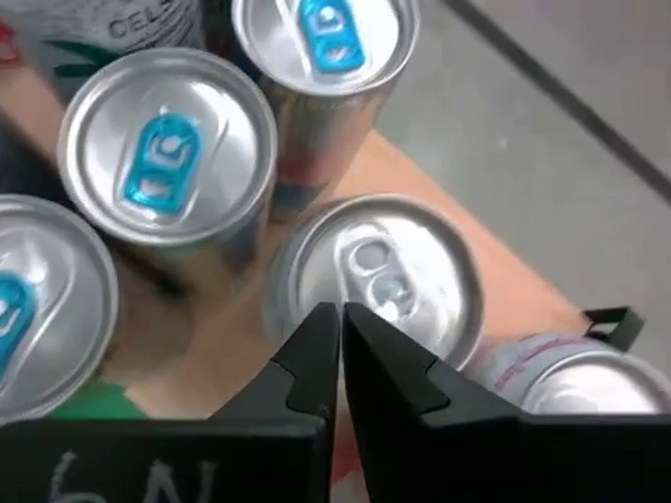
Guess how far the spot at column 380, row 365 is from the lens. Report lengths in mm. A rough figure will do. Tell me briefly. Maybe 75 mm.
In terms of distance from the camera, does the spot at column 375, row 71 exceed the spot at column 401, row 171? No
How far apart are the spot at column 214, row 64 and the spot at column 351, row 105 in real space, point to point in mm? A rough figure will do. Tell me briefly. Roughly 38 mm.
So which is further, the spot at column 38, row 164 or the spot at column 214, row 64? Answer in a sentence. The spot at column 38, row 164 is more distant.
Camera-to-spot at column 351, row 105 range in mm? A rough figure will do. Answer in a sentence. The spot at column 351, row 105 sits about 125 mm away.
